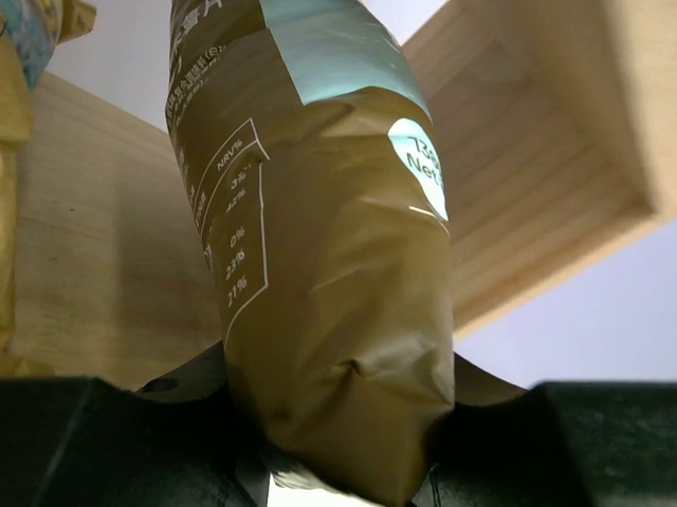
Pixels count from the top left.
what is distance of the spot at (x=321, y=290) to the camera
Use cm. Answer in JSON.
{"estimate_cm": 6.9}
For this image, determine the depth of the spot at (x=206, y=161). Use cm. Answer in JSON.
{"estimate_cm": 9.3}
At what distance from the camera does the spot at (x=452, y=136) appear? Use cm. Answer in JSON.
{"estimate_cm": 24.3}
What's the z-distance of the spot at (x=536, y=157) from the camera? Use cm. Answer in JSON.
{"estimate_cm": 20.6}
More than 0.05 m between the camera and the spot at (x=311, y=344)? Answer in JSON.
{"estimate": true}
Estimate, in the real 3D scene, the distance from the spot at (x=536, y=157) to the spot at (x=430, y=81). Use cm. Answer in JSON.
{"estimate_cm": 9.3}
